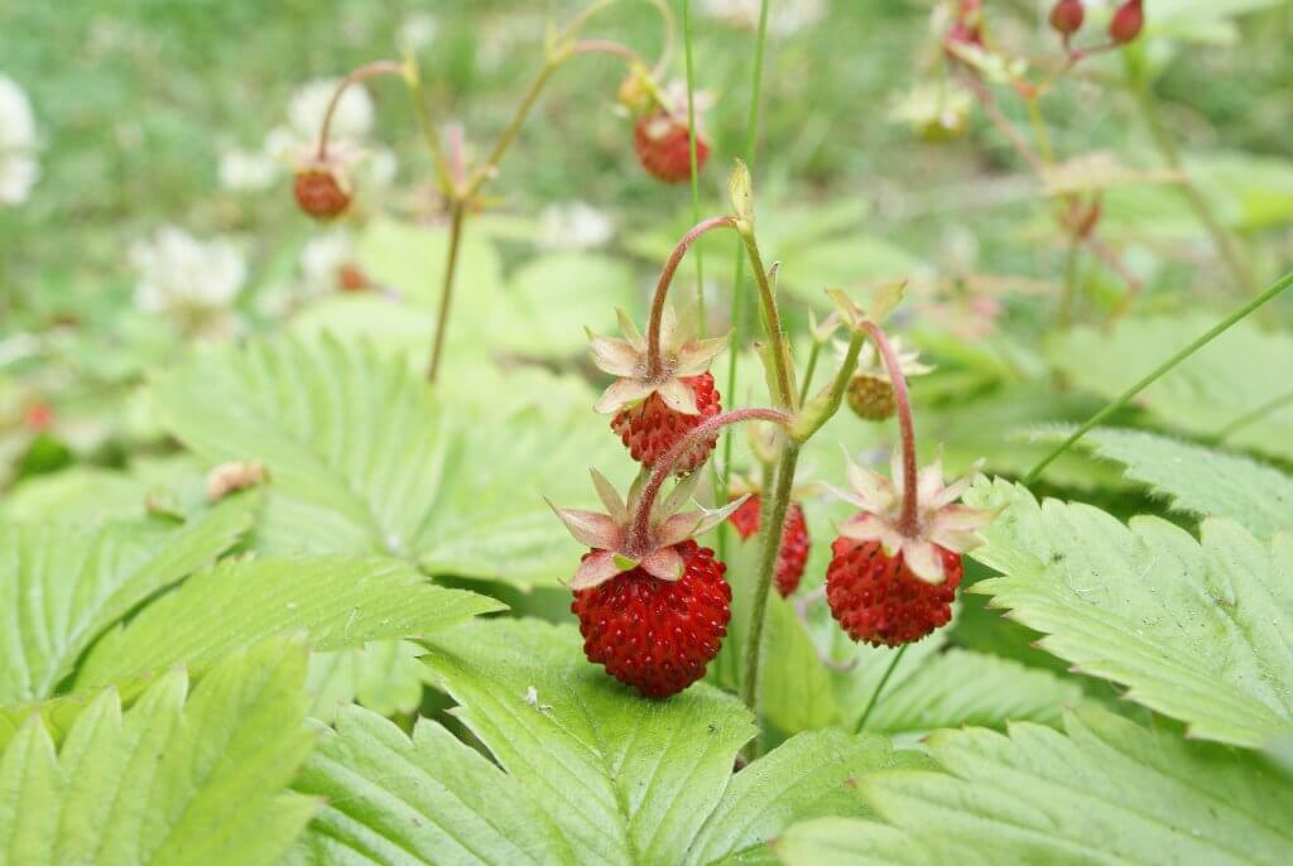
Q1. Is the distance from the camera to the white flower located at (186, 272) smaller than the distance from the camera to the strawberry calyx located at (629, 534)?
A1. No.

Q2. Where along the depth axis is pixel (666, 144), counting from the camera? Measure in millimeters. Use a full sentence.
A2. From the viewpoint of this photo, pixel (666, 144) is 166 mm away.

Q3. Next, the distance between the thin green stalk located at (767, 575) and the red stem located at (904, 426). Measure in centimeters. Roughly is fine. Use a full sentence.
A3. The distance of the thin green stalk located at (767, 575) from the red stem located at (904, 426) is about 2 cm.

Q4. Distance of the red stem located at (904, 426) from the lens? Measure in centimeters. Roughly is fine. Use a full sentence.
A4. The range from the camera to the red stem located at (904, 426) is 12 cm.

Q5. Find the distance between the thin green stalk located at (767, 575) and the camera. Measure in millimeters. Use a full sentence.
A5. Measured from the camera, the thin green stalk located at (767, 575) is 132 mm away.

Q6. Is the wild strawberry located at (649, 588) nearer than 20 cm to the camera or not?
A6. Yes.

